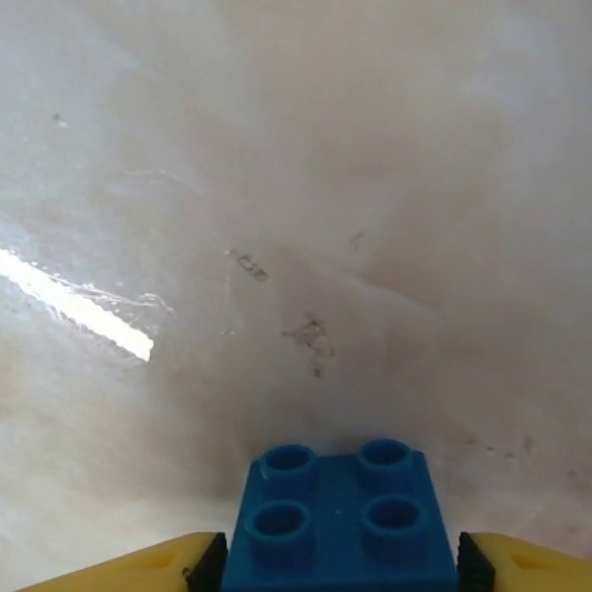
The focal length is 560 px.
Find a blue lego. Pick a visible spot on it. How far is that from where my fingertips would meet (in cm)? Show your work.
Where the fingertips would meet: at (345, 560), depth: about 9.3 cm
Blue lego: at (338, 588), depth: about 7.3 cm
Forward = object depth - fingertip depth = 7.3 - 9.3 = -2.0 cm
Right of the fingertips: about -0.1 cm
Down from the fingertips: about -0.4 cm
Straight-line distance = sqrt(forward^2 + right^2 + down^2) = sqrt((-2.0)^2 + (-0.1)^2 + (-0.4)^2) = 2.0 cm
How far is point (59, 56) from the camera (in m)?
0.08
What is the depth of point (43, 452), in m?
0.10
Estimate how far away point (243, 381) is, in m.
0.10
